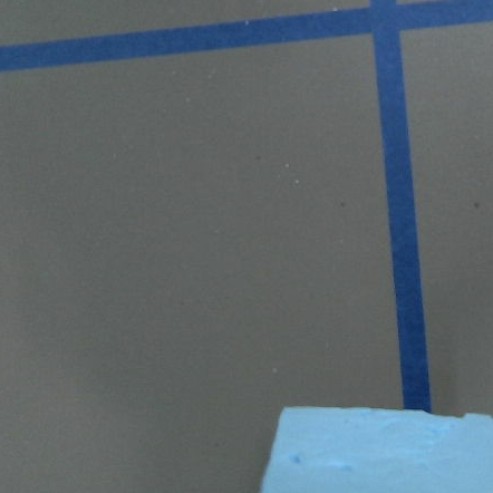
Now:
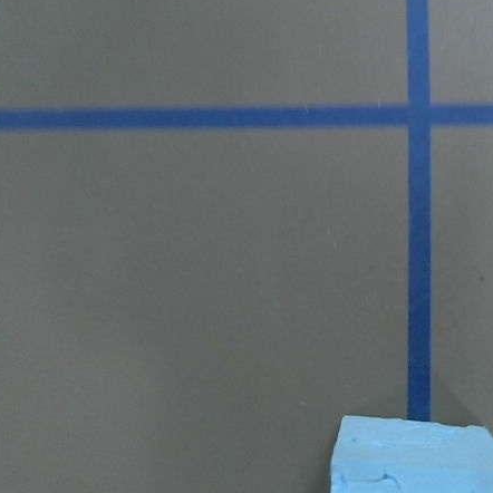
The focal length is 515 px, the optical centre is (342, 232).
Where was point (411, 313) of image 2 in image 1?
[394, 255]
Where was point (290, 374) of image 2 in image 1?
[259, 339]
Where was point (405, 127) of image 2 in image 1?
[369, 35]
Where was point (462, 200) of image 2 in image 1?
[444, 115]
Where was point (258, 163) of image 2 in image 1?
[197, 94]
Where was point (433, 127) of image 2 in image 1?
[403, 32]
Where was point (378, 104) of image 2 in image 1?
[335, 9]
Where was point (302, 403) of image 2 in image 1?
[277, 371]
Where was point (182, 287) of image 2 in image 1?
[122, 250]
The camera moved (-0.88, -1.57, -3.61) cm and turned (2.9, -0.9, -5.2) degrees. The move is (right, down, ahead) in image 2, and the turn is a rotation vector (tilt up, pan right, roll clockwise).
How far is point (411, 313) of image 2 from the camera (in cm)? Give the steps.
In image 1: (394, 255)
Lens distortion: small
Corrected for the turn = (394, 255) rotated by (-2.9, 0.9, 5.2) degrees = (399, 286)
Parallax in y = 286 - 313 = -27 px
Pixels from centre = 286 - 232 = 54 px
Depth = (focal length * move down - pixels from centre * move ahead) / parallax = (515 * (-1.57) - 54 * (-3.61)) / (-27) = (-808.55 - (-194.94)) / (-27) = -613.61 / (-27) = 22.7 cm
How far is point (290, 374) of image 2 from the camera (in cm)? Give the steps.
In image 1: (259, 339)
Lens distortion: small
Corrected for the turn = (259, 339) rotated by (-2.9, 0.9, 5.2) degrees = (256, 358)
Parallax in x = 256 - 290 = -34 px
Pixels from centre = 256 - 342 = -86 px
Depth = (focal length * move right - pixels from centre * move ahead) / parallax = (515 * (-0.88) - (-86) * (-3.61)) / (-34) = (-453.2 - 310.46) / (-34) = -763.66 / (-34) = 22.5 cm
